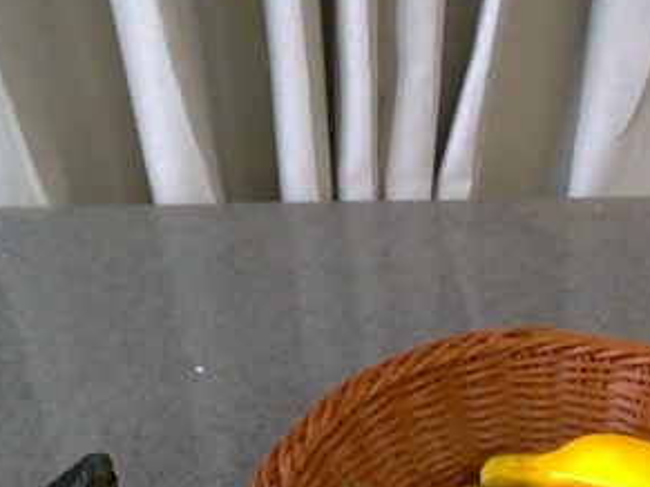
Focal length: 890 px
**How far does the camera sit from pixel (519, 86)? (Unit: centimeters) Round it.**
64 centimeters

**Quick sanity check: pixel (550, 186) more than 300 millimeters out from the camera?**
yes

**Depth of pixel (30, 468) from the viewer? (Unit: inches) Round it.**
18 inches

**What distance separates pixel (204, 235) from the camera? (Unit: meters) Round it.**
0.66 meters

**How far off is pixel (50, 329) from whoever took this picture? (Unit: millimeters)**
563 millimeters

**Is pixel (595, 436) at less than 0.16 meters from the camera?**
no

